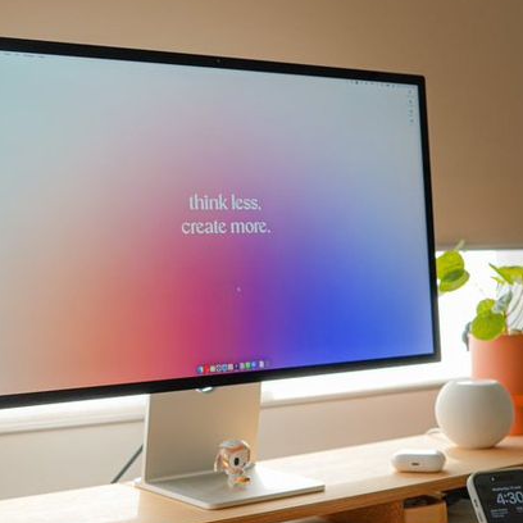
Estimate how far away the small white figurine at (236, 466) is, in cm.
110.6
